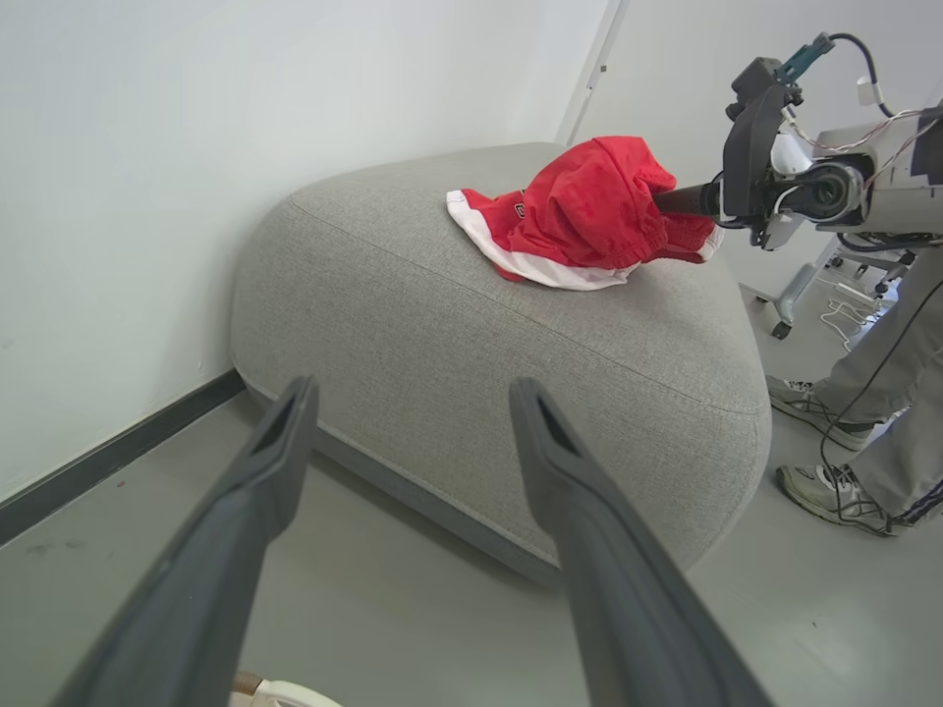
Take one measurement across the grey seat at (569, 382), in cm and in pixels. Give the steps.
True size: about 54.5 cm
Edges: (281, 201), (753, 497)
Size in pixels = sqrt((753 - 281)^2 + (497 - 201)^2) = 557 px
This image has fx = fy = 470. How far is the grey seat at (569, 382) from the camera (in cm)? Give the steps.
Distance = focal length * true size / size in pixels = 470 * 54.5 / 557 = 46.0 cm
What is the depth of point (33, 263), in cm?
36.6
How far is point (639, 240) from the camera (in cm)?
41.5
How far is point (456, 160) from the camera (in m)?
0.730
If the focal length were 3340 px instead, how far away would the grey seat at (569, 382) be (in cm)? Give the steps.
Distance = focal length * true size / size in pixels = 3340 * 54.5 / 557 = 326.8 cm
